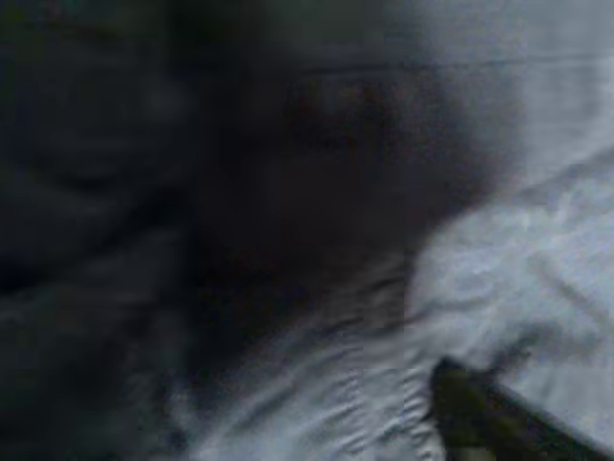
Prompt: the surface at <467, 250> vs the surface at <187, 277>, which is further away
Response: the surface at <467, 250>

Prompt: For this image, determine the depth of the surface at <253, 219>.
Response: 9.9 centimetres

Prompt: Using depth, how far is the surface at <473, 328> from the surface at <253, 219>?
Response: 9.6 centimetres

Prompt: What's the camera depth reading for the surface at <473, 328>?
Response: 15.1 centimetres

